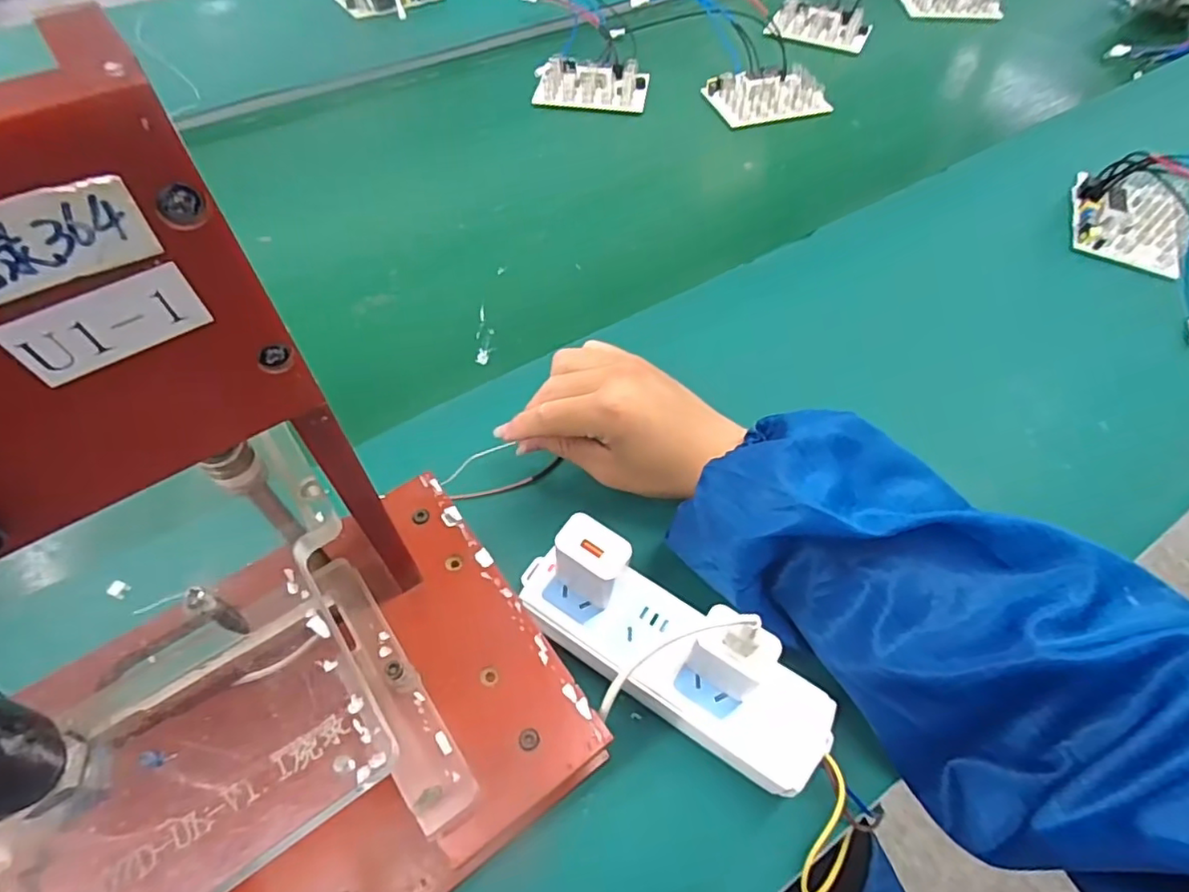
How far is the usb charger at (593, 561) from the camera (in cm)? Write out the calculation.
Endpoints: (556, 535), (618, 576)
Real size ≈ 3.9 cm
Size in the image = √((618 - 556)² + (576 - 535)²) = 74 px
Focal length ≈ 600 px
Distance = focal length × real size / size in the image = 600 × 3.9 / 74 = 31.6 cm
